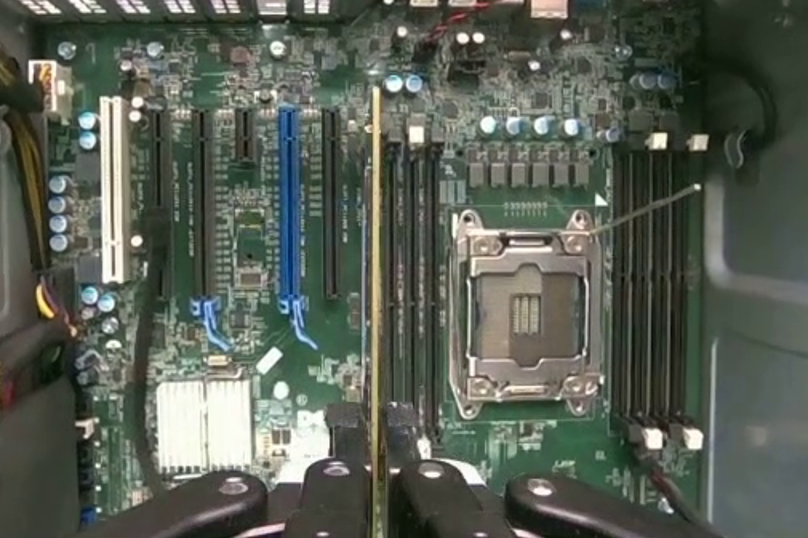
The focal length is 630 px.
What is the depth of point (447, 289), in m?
0.311
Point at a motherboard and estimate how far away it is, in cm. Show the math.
Pixel: (210, 146)
Endpoints: (58, 260), (700, 244)
Span in the image = √((700 - 58)² + (260 - 244)²) = 642 px
Actual span ≈ 31.9 cm
Depth = focal length × actual span / span in the image = 630 × 31.9 / 642 = 31.3 cm
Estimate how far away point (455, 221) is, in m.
0.311
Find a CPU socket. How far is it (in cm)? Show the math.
Pixel: (525, 287)
Endpoints: (523, 231), (526, 400)
Span in the image = √((526 - 523)² + (400 - 231)²) = 169 px
Actual span ≈ 8.3 cm
Depth = focal length × actual span / span in the image = 630 × 8.3 / 169 = 30.9 cm
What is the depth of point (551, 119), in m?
0.312
